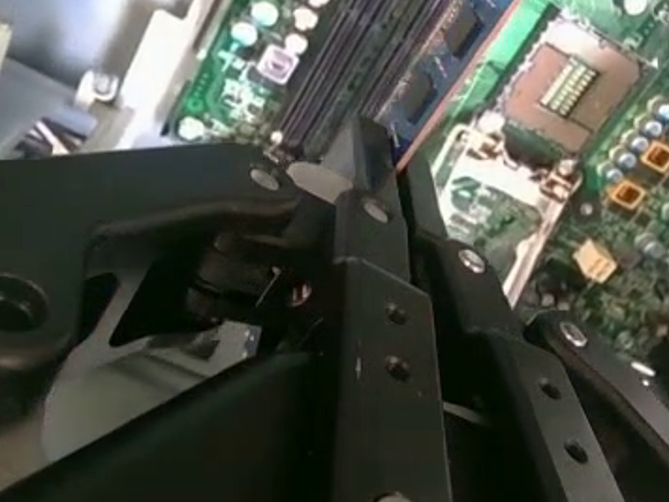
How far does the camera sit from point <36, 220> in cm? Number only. 8.0
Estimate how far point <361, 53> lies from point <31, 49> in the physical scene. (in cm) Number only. 12.0
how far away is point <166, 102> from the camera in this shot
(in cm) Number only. 27.2
